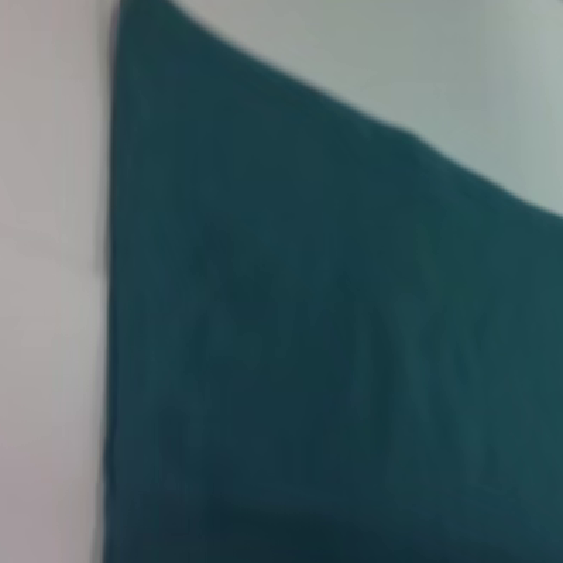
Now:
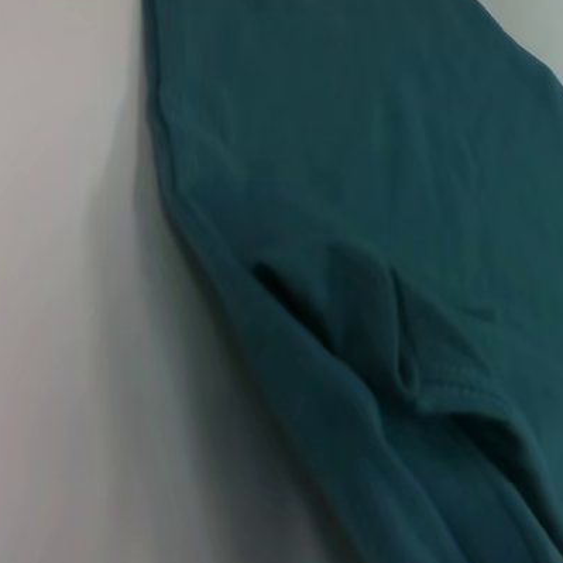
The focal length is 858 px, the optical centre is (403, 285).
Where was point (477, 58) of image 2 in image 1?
[484, 240]
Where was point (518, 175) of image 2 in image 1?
[539, 356]
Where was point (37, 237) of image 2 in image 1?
out of view
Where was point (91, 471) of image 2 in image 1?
out of view
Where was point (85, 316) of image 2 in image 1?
out of view
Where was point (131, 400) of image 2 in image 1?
out of view
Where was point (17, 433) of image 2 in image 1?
out of view
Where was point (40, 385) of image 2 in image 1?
out of view
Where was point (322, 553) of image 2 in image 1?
out of view
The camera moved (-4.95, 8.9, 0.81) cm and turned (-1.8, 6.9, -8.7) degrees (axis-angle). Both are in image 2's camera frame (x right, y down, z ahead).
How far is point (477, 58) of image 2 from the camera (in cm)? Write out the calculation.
Same point in image 1: (484, 240)
Lens distortion: small
Corrected for the turn = (484, 240) rotated by (1.8, -6.9, 8.7) degrees = (389, 218)
Disparity in y = 218 - 58 = 160 px
Pixels from centre = 218 - 285 = -67 px
Depth = (focal length · move down - pixels from centre · move ahead) / disparity = (858 · 8.9 - (-67) · 0.81) / 160 = (7636.2 - (-54.27)) / 160 = 7690.47 / 160 = 48.1 cm
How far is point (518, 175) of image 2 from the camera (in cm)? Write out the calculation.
Same point in image 1: (539, 356)
Lens distortion: small
Corrected for the turn = (539, 356) rotated by (1.8, -6.9, 8.7) degrees = (425, 340)
Disparity in y = 340 - 175 = 165 px
Pixels from centre = 340 - 285 = 55 px
Depth = (focal length · move down - pixels from centre · move ahead) / disparity = (858 · 8.9 - 55 · 0.81) / 165 = (7636.2 - 44.55) / 165 = 7591.65 / 165 = 46.0 cm
